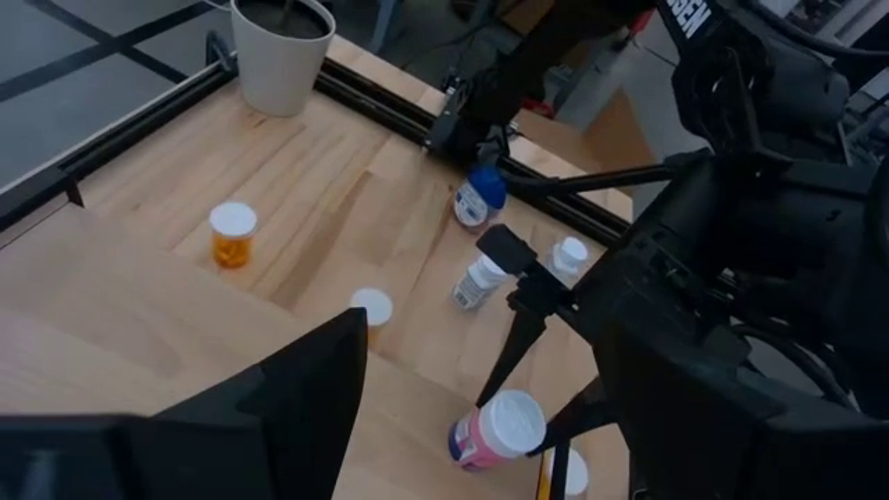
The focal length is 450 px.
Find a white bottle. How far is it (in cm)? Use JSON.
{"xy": [482, 278], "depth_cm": 55.3}
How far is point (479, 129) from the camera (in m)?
0.733
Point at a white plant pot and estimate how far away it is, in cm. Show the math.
Location: (279, 60)
Edges: (238, 58), (322, 58)
Size in pixels = 322 − 238 = 84 px
Actual size ≈ 11.5 cm
Distance = focal length × actual size ÷ size in pixels = 450 × 11.5 ÷ 84 = 61.6 cm
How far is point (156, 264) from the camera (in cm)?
32.6
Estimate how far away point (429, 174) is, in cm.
73.8
